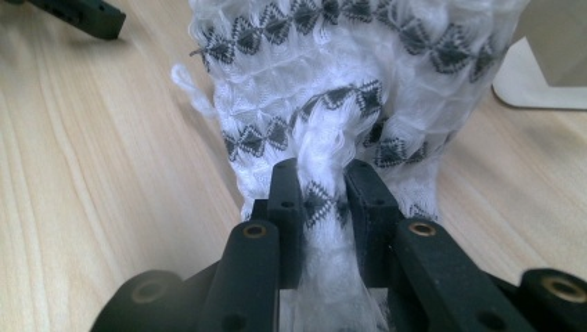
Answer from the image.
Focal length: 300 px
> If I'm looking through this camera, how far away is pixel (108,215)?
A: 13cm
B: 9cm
A
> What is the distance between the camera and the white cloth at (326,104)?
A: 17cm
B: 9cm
B
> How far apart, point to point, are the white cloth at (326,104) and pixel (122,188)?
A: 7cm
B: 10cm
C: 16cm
B
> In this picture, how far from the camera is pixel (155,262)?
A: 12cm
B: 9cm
A
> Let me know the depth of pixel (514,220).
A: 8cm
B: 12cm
B
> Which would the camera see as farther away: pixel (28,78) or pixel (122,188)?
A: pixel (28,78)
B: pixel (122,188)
A
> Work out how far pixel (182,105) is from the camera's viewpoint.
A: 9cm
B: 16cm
B
